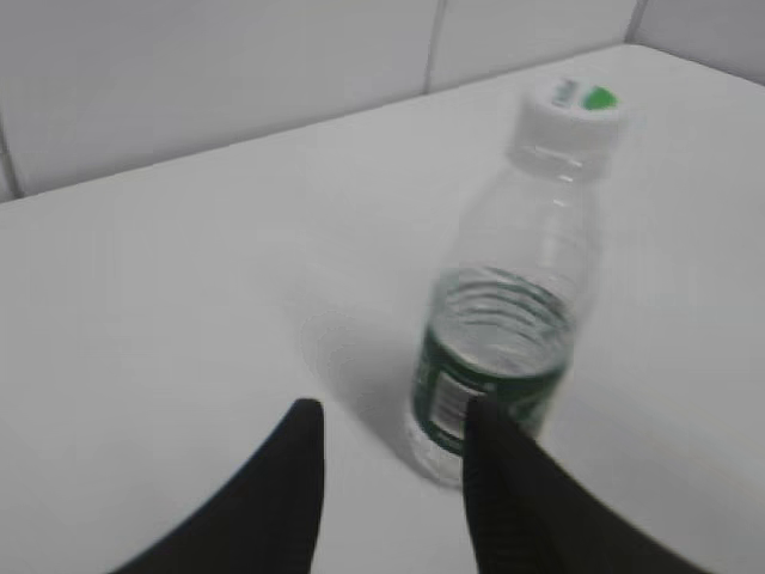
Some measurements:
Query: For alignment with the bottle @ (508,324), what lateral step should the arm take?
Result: Approximately 1.6 inches to the right.
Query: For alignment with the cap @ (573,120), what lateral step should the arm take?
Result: Approximately 2.0 inches to the right.
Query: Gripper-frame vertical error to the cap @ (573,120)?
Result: Approximately 2.0 inches up.
